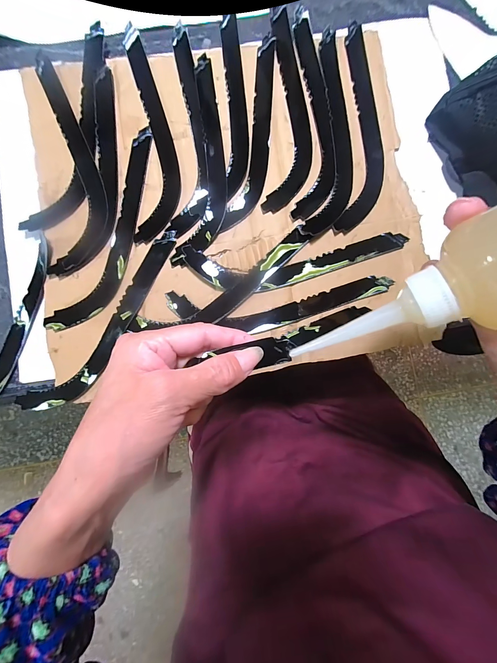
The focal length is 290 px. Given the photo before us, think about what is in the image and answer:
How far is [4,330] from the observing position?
0.923 ft

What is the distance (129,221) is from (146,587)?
1.267 m

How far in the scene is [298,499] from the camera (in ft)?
0.994

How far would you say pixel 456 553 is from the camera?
0.215m

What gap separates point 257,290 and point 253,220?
71mm

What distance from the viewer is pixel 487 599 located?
181mm

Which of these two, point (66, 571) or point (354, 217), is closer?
point (66, 571)

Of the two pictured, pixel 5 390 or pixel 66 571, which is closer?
pixel 66 571

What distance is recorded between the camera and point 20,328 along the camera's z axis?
279 mm

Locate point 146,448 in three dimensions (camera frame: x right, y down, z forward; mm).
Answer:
(-50, 57, 141)

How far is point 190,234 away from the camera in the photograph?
281 millimetres

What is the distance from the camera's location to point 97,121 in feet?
0.949

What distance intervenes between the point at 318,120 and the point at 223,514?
434 mm

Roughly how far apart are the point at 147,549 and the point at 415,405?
1102mm

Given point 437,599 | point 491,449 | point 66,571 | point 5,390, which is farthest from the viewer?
point 5,390

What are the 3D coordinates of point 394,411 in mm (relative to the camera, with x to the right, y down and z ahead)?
(203, 111, 399)

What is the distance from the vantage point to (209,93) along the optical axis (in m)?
0.294

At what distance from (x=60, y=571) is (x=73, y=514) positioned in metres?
0.048

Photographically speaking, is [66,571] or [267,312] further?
[267,312]

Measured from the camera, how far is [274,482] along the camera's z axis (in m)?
0.327

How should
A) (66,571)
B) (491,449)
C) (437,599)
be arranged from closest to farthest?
(66,571) → (437,599) → (491,449)

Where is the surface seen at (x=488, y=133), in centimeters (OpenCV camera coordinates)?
(21.5, -17.7, 25.9)

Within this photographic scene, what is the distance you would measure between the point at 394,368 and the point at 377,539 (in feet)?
2.997
